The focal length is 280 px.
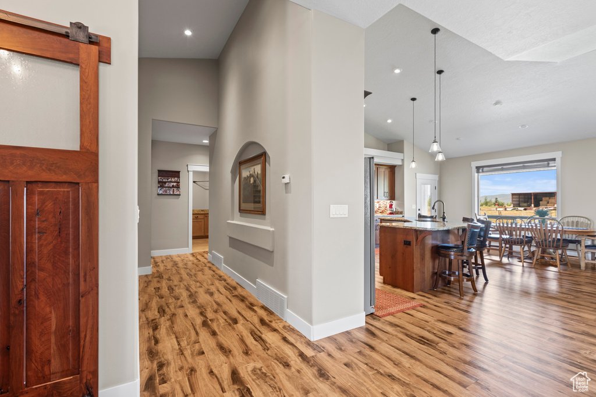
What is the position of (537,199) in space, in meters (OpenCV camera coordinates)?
(5.78, 0.03, 6.67)

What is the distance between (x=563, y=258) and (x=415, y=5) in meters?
6.33

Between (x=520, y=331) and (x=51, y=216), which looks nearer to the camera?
(x=51, y=216)

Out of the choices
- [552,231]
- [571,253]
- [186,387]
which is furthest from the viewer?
[571,253]

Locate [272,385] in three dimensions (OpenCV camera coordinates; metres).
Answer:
(-0.17, 1.23, 1.82)

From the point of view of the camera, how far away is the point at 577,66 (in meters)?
4.05

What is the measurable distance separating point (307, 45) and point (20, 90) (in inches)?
80.1

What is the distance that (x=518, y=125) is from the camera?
5836 mm

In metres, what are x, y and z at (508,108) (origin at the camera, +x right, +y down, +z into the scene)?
(4.03, -1.72, 5.28)

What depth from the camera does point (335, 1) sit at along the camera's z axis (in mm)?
2305

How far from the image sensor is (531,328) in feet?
8.55

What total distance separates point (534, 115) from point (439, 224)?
137 inches

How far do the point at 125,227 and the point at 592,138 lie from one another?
27.2 ft

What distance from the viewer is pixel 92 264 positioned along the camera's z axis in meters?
1.54

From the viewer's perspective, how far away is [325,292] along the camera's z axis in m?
2.49

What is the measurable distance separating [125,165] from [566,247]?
6747 mm

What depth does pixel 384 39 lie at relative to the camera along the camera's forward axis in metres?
4.17

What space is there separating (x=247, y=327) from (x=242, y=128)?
2672 millimetres

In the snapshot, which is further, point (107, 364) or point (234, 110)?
point (234, 110)

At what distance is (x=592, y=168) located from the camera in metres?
5.69

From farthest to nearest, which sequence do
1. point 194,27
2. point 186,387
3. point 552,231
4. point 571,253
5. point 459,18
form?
point 571,253 > point 552,231 > point 194,27 > point 459,18 > point 186,387

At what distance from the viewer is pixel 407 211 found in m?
7.71

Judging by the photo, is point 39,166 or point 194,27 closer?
point 39,166
